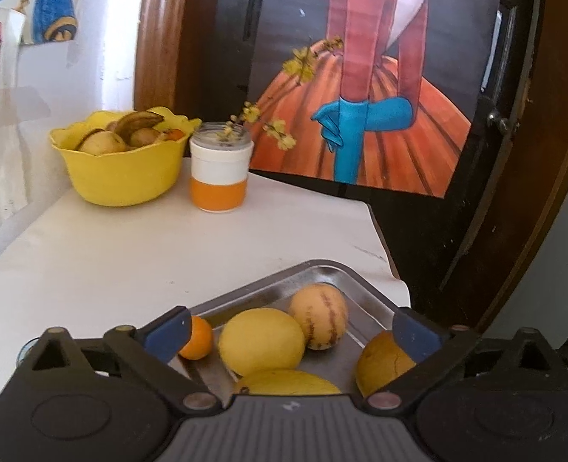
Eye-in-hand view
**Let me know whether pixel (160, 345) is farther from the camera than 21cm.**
no

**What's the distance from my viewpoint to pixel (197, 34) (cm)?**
around 49.9cm

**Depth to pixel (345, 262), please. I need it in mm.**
around 377mm

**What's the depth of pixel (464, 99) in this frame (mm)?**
around 686mm

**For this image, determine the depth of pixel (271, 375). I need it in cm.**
around 17.7cm

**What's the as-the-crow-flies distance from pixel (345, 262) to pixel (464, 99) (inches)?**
around 25.2in

